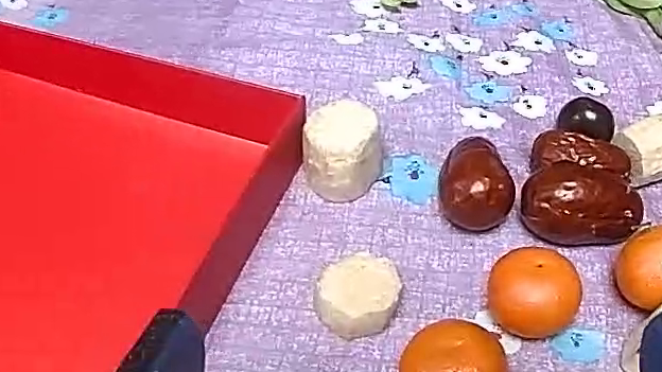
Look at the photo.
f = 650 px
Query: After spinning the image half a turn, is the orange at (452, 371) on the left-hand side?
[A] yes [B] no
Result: A
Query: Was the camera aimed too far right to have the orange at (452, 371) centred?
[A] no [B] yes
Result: A
